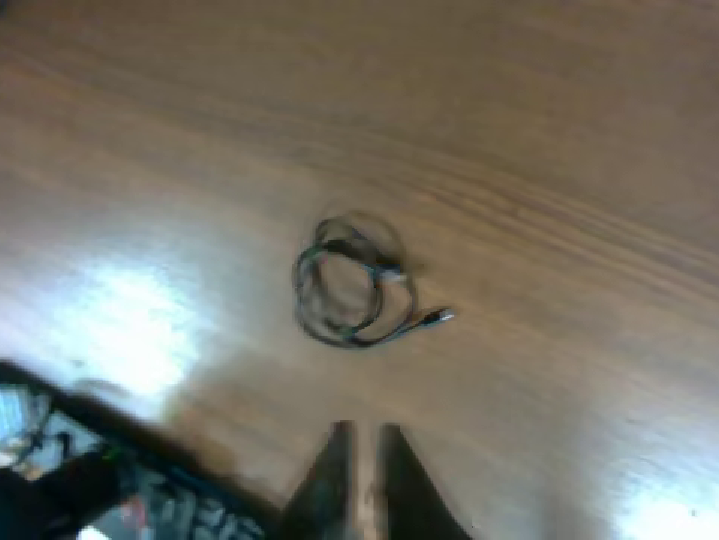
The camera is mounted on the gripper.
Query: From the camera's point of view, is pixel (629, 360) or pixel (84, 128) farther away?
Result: Pixel (84, 128)
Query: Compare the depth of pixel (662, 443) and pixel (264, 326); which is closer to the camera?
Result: Pixel (662, 443)
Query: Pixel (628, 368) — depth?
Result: 34.4 cm
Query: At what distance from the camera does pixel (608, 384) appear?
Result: 35.0 cm
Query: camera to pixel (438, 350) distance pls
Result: 38.9 cm
